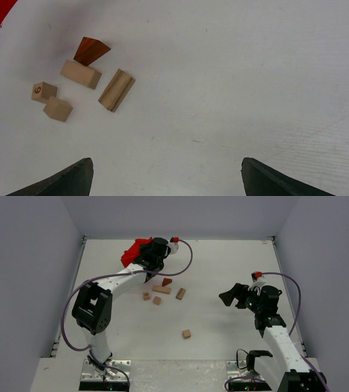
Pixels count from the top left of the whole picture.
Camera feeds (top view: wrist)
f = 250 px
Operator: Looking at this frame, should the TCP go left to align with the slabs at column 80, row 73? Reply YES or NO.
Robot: YES
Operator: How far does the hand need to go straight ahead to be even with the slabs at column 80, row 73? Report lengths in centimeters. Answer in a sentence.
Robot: The forward offset of the slabs at column 80, row 73 from the gripper's fingertips along the gripper's axis is 25.2 cm.
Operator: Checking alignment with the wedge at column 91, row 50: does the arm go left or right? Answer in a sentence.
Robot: The side of the gripper that the wedge at column 91, row 50 is on is the left.
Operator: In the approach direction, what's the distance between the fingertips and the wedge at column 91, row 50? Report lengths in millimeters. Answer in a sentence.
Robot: Counting only the direction the gripper points, the wedge at column 91, row 50 is ahead of the jaw tips by 272 mm.
